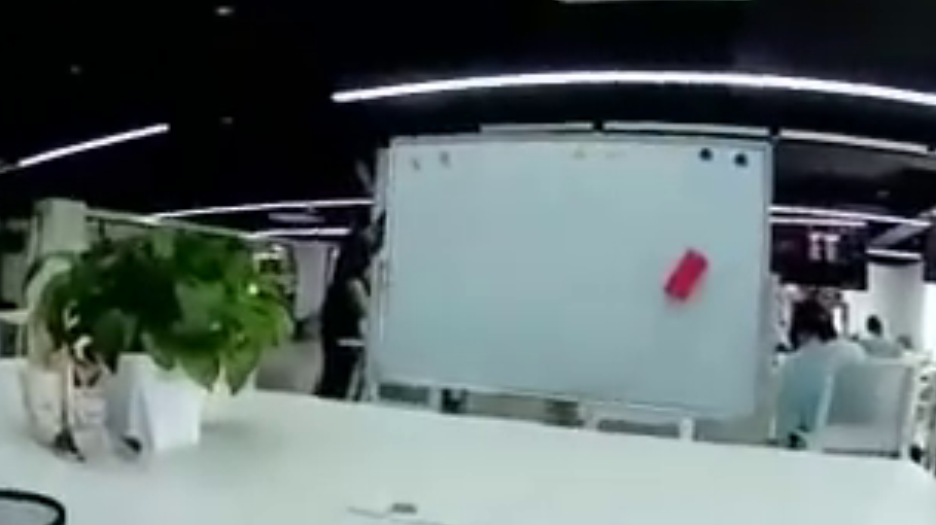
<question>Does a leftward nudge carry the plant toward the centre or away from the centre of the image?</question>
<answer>away from the centre</answer>
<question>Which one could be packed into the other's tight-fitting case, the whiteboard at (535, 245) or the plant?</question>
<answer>the plant</answer>
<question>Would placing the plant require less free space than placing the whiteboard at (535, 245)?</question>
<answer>yes</answer>
